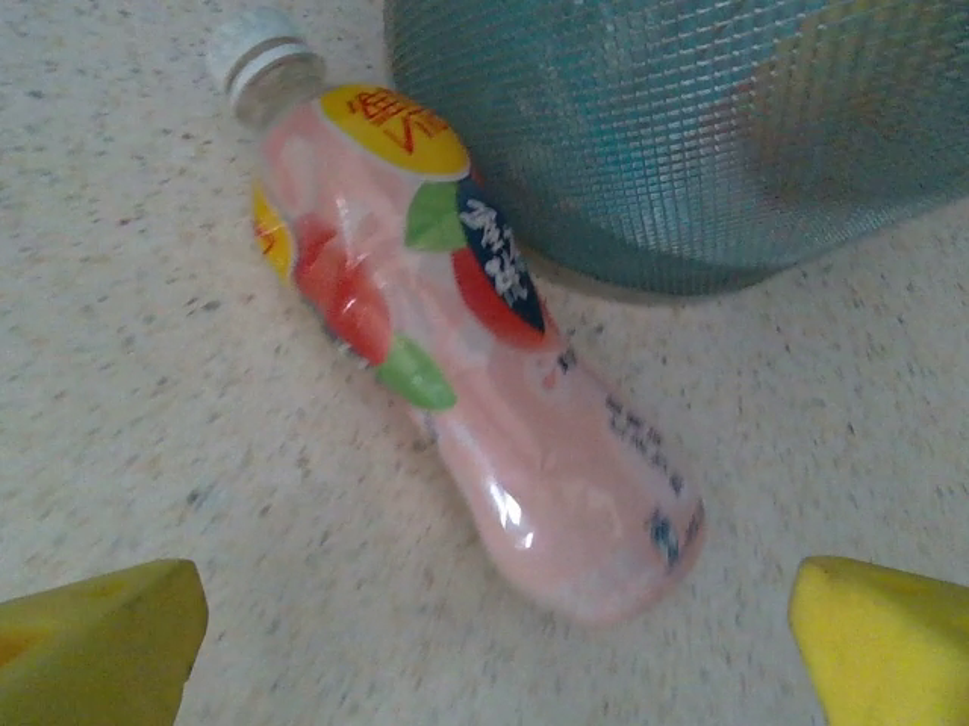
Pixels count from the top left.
Which half of the photo, left or right, would you crop off to keep the white cap at 261,37?
Right
Which direction, right or left, do you sweep the white cap at 261,37 to get it closer to the gripper, as the camera sees it?
Right
